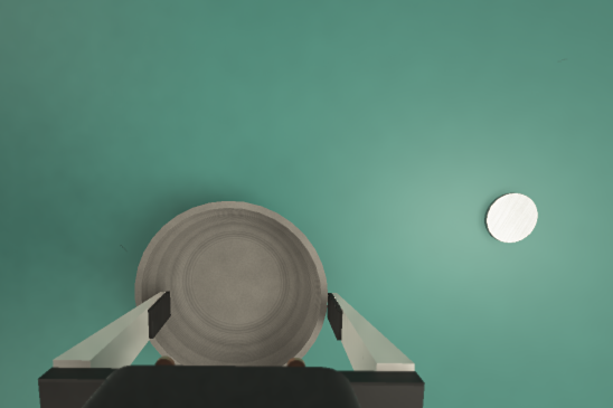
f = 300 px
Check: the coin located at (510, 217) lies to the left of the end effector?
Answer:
no
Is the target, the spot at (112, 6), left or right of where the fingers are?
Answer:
Looks like left.
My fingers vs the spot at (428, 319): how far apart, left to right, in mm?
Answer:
97 millimetres to the right or so.
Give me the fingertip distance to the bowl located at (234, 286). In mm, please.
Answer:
Something like 17 millimetres.
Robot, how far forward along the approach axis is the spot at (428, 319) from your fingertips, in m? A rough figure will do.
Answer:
I'd say 0.02 metres.
